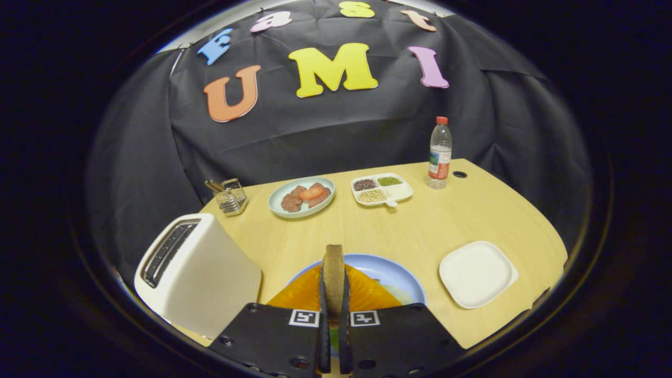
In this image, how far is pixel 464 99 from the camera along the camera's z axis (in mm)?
555

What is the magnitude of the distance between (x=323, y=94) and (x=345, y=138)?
0.25 metres

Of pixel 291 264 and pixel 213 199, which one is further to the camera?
pixel 213 199

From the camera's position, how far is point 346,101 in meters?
0.62

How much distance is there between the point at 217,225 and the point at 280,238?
19.1 cm

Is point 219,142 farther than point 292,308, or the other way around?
point 219,142

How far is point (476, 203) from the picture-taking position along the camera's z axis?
35.1 cm

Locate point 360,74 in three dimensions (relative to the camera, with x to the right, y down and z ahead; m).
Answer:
(0.087, -0.590, 0.550)

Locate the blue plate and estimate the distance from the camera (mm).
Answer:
(391, 273), 215 mm

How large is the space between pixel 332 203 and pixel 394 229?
192 millimetres

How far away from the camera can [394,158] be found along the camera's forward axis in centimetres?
75.6

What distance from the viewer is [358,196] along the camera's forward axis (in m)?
0.45

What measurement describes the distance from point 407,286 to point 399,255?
0.288 feet

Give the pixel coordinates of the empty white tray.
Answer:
(476, 273)

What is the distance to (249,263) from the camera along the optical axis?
226 millimetres

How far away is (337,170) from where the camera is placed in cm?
76.2

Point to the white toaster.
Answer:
(195, 273)

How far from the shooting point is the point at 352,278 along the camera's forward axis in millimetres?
114

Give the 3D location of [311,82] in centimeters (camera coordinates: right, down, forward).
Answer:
(-12.7, -54.0, 56.4)

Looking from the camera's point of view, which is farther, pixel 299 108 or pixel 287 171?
pixel 287 171
